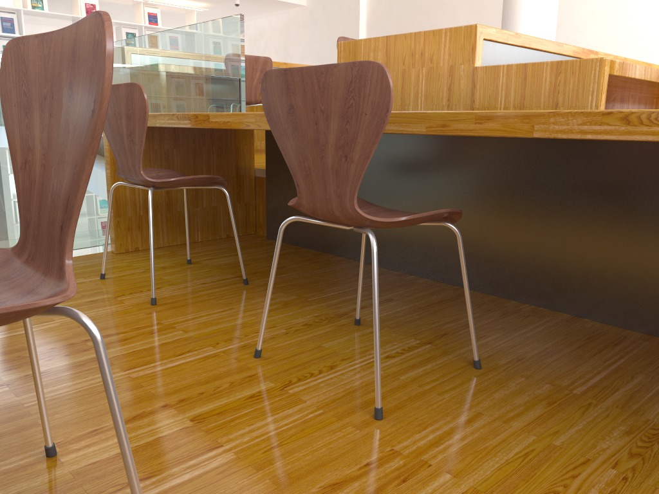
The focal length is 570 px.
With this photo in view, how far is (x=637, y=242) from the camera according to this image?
63.6 inches

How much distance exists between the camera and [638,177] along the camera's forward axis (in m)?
1.59

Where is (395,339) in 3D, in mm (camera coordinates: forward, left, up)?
(1565, -181, -255)

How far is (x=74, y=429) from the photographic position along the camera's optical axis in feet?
3.58

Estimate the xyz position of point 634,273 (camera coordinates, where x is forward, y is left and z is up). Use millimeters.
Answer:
(1634, -872, -76)

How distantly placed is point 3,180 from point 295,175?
1.49 meters

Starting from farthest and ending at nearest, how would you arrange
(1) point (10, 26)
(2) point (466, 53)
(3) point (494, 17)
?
(1) point (10, 26) > (3) point (494, 17) > (2) point (466, 53)

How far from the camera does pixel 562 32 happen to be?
6.11 metres

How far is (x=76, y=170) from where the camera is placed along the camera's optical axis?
642 mm

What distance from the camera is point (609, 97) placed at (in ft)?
9.77

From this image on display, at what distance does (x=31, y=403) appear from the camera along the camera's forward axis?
1.19 m

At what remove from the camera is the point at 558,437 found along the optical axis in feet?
3.56

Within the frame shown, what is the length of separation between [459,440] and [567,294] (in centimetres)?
90

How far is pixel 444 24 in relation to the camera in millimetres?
7158

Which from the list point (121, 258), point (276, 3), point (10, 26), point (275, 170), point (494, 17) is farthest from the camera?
point (276, 3)

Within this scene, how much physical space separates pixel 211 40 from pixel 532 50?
1.67 metres

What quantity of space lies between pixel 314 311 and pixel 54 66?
46.8 inches

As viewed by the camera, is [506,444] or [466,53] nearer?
[506,444]

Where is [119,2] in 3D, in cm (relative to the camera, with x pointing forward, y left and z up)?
(827, 304, 355)

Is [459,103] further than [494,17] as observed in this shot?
No

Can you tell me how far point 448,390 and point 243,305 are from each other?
798mm

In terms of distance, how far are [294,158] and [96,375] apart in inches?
26.7

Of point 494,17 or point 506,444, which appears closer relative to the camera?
point 506,444
